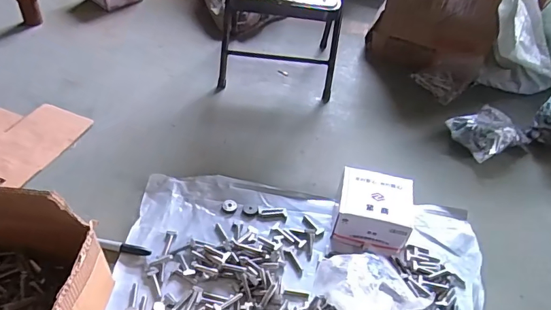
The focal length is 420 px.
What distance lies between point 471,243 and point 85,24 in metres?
1.332

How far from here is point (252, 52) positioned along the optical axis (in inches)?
54.00

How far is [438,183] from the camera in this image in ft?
3.306

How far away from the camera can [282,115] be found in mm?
1130

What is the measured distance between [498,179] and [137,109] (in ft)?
3.054

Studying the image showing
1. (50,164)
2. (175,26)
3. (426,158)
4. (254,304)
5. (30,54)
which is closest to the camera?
(254,304)

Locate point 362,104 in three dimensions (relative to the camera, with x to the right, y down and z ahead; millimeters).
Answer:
(255, -149, 1220)

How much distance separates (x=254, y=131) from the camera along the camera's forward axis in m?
1.068

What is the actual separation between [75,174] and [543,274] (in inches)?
38.68

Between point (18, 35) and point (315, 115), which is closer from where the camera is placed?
point (315, 115)

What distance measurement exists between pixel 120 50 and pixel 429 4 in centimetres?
95.1

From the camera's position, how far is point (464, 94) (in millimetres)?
1291

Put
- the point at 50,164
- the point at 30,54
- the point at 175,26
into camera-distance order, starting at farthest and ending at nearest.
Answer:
the point at 175,26
the point at 30,54
the point at 50,164

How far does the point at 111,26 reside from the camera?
1.401 m

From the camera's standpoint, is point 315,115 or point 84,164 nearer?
point 84,164

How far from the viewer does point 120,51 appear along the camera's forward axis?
129.4 centimetres

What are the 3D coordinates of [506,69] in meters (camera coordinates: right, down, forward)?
(0.730, -0.272, 1.315)

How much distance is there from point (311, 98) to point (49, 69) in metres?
0.756

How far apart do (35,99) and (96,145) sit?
0.254 m

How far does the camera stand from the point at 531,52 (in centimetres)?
119.0

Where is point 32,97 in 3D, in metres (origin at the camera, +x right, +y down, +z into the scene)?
(-0.639, -0.151, 1.093)

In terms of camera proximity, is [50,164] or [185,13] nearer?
[50,164]

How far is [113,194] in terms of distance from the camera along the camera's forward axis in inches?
35.03
